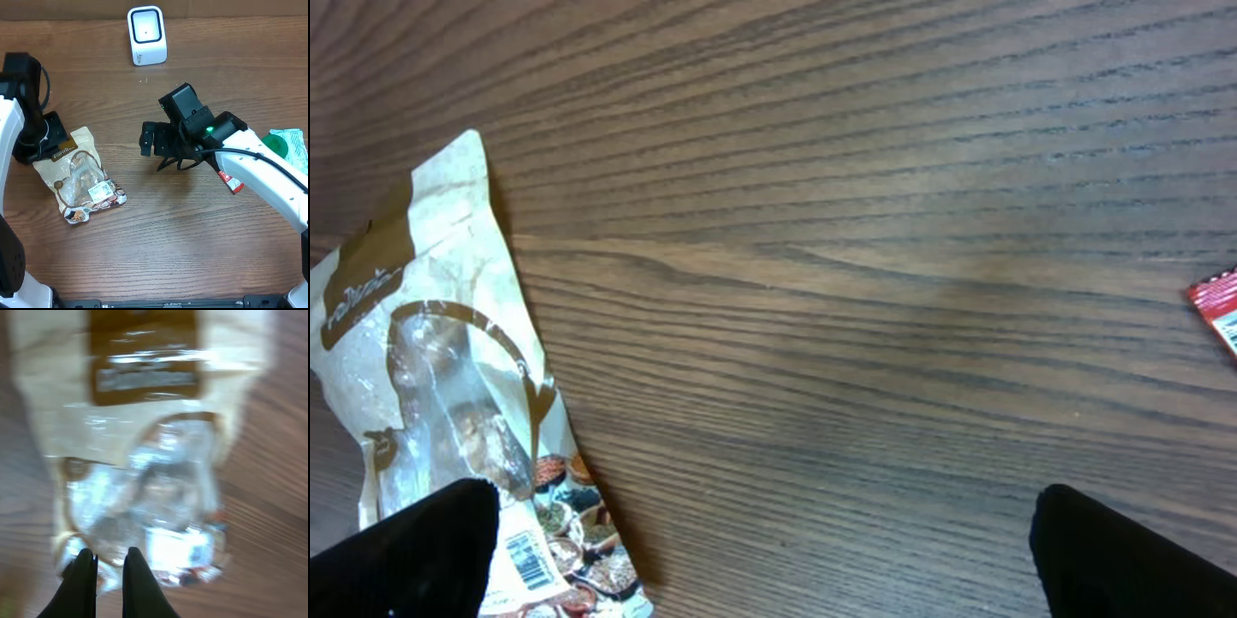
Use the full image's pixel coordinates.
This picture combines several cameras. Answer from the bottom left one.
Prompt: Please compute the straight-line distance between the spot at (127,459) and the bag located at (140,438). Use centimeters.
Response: 1.8 centimeters.

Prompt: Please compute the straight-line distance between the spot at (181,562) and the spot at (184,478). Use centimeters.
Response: 7.5 centimeters.

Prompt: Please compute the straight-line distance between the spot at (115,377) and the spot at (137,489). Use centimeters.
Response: 8.3 centimeters.

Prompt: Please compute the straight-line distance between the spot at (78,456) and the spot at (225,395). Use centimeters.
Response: 11.1 centimeters.

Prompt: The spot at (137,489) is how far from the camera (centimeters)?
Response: 21.0 centimeters.

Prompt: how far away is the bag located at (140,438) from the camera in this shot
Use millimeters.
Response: 196 millimeters.

